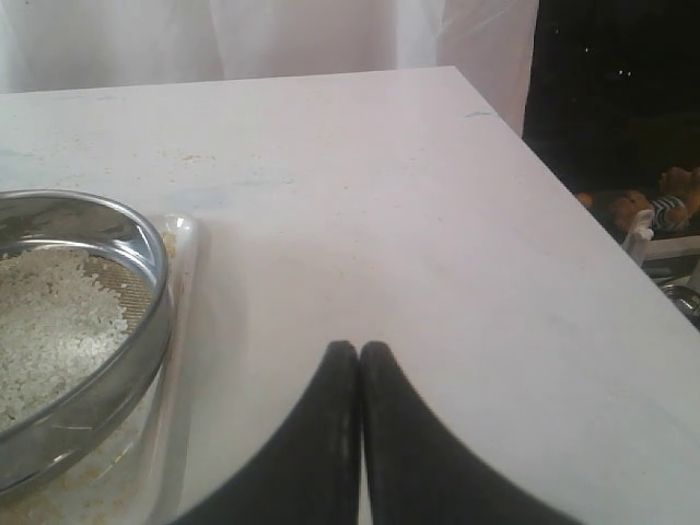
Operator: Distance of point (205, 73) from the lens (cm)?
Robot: About 74.6 centimetres.
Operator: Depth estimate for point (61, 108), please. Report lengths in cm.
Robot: About 61.6 centimetres.
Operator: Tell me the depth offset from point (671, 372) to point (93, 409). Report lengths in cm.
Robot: About -5.1 centimetres.
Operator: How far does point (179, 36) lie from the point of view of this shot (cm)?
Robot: About 71.7 centimetres.
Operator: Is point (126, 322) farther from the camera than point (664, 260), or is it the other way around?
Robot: Point (664, 260).
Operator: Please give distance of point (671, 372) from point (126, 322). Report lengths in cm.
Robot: About 32.1 centimetres.
